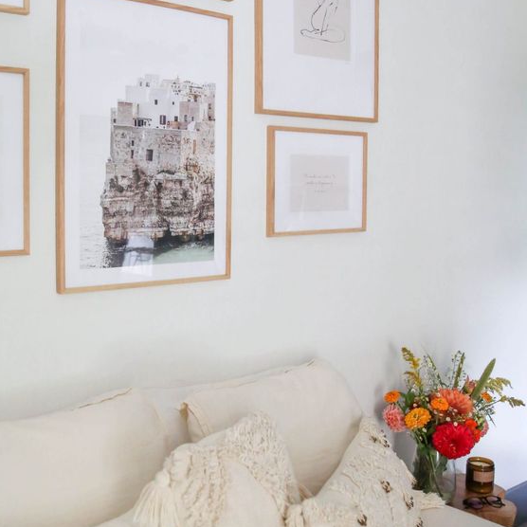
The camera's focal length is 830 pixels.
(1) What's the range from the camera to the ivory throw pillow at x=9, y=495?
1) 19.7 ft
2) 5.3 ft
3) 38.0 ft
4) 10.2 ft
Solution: 2)
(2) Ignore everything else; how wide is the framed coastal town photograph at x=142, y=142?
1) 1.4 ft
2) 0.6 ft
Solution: 1)
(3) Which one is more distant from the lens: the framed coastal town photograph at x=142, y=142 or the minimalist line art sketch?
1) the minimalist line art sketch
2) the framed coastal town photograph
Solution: 1)
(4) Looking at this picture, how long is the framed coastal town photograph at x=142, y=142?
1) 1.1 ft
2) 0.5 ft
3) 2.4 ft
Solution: 3)
